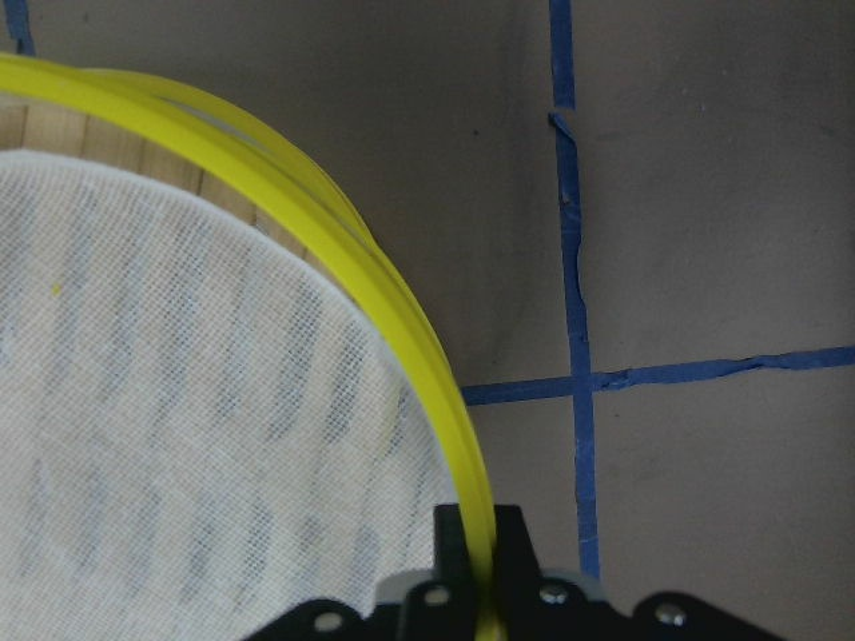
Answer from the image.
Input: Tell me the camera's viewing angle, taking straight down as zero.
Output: Around 9 deg.
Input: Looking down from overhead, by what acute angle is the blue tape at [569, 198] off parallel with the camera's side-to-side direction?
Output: Around 84 deg.
